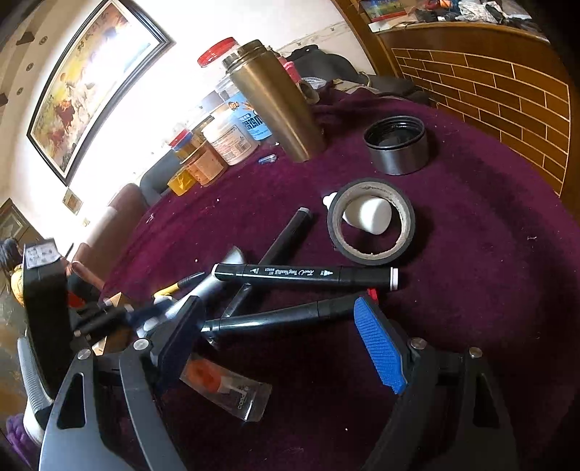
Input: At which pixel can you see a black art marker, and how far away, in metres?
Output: [304, 272], 0.147m
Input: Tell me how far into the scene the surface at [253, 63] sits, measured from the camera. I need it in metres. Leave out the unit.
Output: 0.203
